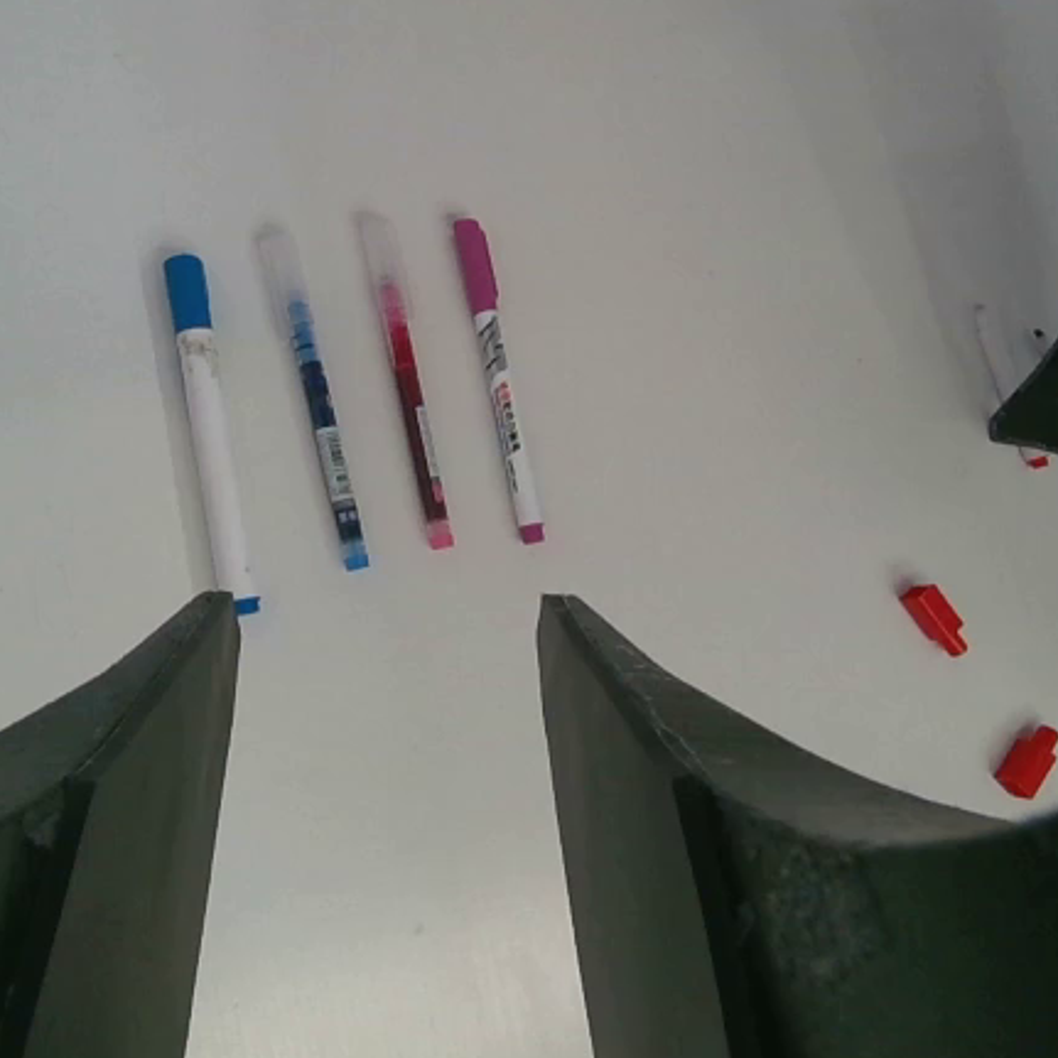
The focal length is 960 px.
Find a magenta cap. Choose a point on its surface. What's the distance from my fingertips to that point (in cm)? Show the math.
Where the fingertips would meet: pixel (381, 617), depth ≈ 14.9 cm
Magenta cap: pixel (472, 249), depth ≈ 40.9 cm
Forward = object depth - fingertip depth = 40.9 - 14.9 = 26.0 cm
Right of the fingertips ≈ 3.5 cm
Down from the fingertips ≈ -12.5 cm
Total distance = sqrt(forward^2 + right^2 + down^2) = sqrt(26.0^2 + 3.5^2 + (-12.5)^2) = 29.1 cm
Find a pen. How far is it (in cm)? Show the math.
Pixel: (276, 249)
Opposite edges: (269, 226), (365, 569)
Span in pixels = sqrt((365 - 269)^2 + (569 - 226)^2) = 356 px
Real span ≈ 14.9 cm
Depth = focal length * real span / span in pixels = 960 * 14.9 / 356 = 40.2 cm
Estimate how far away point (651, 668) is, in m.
0.11
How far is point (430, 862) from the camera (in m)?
0.37
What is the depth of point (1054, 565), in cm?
45.1
